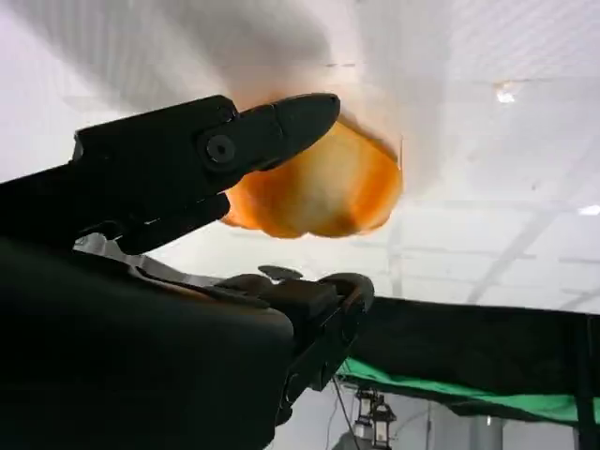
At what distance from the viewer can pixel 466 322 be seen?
735 mm

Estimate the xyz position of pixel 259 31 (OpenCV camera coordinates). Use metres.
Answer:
(-0.016, -0.075, 0.139)

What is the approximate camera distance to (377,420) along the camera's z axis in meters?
1.195

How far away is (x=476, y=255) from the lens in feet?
1.002

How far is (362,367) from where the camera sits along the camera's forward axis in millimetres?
789

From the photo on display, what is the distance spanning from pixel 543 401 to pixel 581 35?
2.484 feet

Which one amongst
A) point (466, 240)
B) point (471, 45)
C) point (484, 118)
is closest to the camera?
point (471, 45)

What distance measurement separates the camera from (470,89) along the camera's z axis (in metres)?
0.143

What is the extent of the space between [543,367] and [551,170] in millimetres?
645

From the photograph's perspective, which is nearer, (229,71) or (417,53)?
(417,53)

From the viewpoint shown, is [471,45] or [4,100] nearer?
[471,45]

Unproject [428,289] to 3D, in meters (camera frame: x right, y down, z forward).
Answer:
(0.151, 0.072, 0.431)

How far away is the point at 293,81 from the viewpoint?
0.158 metres

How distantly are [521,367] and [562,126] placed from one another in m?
0.676

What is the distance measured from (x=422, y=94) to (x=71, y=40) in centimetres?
15.7

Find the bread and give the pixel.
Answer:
[323, 192]

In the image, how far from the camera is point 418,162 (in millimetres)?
198

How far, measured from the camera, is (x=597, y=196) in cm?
19.1
